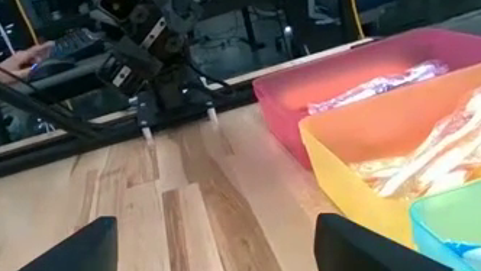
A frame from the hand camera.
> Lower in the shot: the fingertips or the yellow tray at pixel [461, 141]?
the fingertips
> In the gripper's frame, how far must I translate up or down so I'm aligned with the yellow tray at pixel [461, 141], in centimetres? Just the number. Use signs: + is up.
-8.3
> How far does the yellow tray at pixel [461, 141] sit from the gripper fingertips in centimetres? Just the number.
38.8
